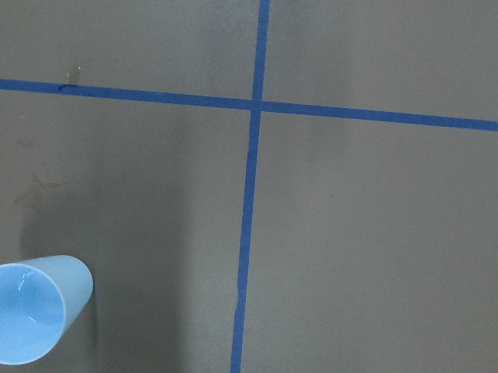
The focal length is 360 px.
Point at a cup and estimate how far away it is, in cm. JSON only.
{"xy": [45, 291], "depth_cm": 34.4}
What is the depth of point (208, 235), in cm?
36.4
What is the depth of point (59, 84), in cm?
35.3
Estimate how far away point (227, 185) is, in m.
0.36
